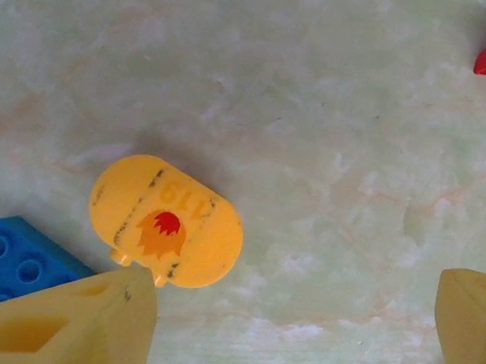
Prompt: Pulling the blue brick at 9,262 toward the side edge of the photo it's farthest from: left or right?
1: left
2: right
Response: 2: right

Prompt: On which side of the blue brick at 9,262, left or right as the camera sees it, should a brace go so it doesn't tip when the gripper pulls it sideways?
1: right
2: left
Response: 1: right

